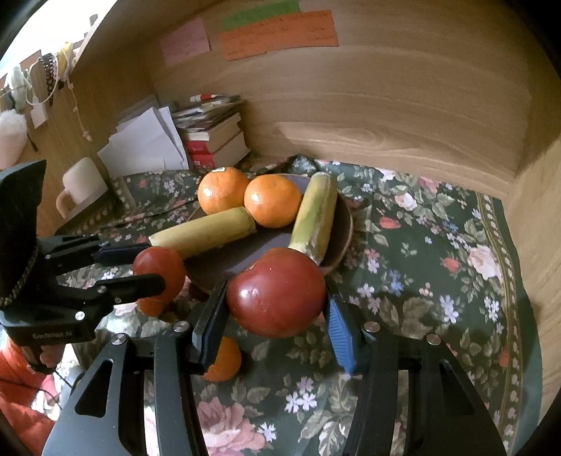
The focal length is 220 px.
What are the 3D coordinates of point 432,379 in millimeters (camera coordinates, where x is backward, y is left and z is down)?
(-42, -50, 47)

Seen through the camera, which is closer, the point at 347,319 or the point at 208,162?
the point at 347,319

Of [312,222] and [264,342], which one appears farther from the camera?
[312,222]

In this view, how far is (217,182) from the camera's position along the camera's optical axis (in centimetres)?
23.8

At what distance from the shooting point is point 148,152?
0.356 m

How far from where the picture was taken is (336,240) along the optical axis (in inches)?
7.98

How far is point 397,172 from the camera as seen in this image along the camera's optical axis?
0.286 metres

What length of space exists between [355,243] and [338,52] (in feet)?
0.883

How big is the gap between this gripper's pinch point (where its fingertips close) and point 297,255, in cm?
3.7

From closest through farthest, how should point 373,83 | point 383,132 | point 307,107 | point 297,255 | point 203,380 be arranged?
point 297,255, point 203,380, point 373,83, point 383,132, point 307,107

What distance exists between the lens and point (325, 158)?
1.174 ft

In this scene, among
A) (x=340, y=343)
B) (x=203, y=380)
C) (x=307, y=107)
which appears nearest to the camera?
(x=340, y=343)

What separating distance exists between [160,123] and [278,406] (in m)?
0.427

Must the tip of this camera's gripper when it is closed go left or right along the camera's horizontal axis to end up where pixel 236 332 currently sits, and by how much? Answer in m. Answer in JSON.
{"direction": "left", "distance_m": 0.033}

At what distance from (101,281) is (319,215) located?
184mm

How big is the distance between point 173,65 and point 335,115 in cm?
37.8

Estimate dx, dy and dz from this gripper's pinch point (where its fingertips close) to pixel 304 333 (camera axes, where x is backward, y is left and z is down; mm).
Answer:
(-30, -23, 44)

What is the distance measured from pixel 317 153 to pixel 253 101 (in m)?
0.153

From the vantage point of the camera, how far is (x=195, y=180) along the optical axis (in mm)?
330

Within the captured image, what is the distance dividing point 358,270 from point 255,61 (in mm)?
356

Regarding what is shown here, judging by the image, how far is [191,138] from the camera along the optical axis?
0.346 m

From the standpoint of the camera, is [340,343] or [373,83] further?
[373,83]

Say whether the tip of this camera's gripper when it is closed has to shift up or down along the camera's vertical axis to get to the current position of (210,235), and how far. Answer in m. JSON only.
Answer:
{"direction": "up", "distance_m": 0.034}

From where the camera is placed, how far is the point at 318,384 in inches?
4.92

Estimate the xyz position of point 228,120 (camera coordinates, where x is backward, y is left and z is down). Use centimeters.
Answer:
(-34.8, 8.4, -20.3)

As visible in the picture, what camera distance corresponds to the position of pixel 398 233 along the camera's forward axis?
212 mm

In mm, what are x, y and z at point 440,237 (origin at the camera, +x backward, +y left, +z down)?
(-198, -192, 6)
